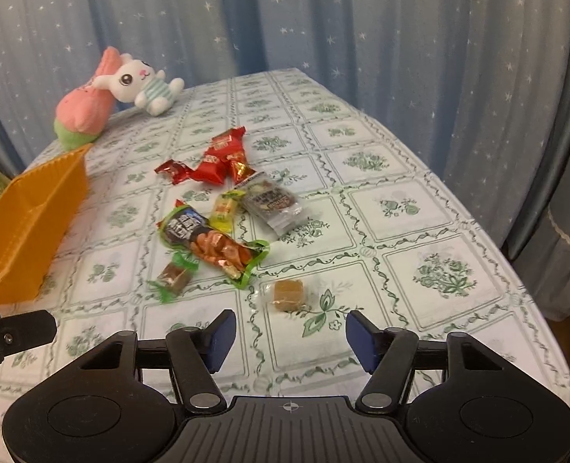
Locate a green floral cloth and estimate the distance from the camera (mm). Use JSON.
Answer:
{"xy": [409, 210], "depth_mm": 259}

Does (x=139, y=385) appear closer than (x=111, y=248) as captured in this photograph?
Yes

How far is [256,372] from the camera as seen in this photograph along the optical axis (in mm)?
171

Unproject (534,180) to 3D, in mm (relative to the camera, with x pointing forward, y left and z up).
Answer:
(793, -937, 209)

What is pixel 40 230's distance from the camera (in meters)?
0.243

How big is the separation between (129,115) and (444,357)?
2.580 feet

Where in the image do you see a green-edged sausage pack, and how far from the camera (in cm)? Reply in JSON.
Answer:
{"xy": [213, 245], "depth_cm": 22.6}

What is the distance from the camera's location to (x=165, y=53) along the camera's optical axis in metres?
0.712

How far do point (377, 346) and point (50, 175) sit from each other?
51.5cm

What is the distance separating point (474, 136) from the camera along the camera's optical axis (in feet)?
2.876

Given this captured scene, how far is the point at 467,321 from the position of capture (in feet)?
0.564

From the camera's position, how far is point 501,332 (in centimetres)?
15.8

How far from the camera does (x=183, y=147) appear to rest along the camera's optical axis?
410 millimetres

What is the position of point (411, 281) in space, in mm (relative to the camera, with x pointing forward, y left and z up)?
(205, -95, -37)

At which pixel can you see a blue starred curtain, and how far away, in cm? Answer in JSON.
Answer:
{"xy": [409, 53], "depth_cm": 65.7}

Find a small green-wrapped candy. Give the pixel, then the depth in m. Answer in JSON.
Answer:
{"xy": [174, 275], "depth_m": 0.222}

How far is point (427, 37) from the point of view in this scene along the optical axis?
59.5 cm

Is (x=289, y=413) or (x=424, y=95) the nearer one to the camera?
(x=289, y=413)

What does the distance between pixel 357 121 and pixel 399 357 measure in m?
0.402

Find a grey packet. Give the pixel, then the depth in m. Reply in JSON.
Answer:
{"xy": [272, 204], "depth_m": 0.257}

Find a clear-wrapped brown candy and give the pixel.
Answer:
(287,294)

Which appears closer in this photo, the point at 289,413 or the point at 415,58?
the point at 289,413
